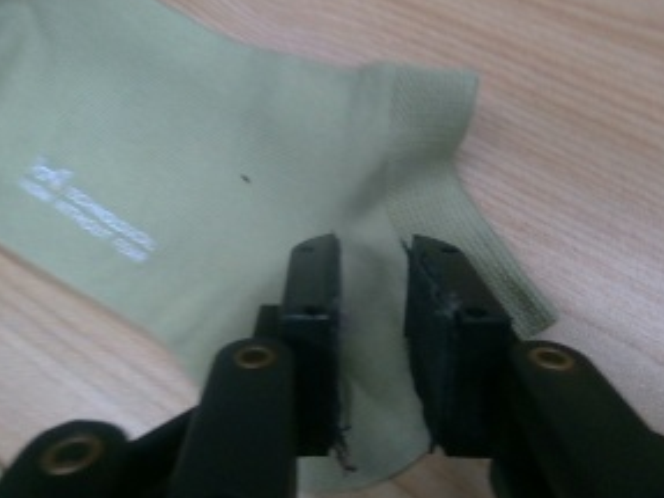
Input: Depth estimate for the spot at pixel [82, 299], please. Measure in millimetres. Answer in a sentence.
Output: The depth is 127 mm.
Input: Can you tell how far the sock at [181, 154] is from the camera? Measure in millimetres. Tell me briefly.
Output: About 136 mm from the camera.
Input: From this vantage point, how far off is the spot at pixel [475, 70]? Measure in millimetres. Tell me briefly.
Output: Maybe 138 mm.
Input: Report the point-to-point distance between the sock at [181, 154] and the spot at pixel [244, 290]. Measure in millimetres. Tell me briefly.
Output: Straight line: 45 mm.
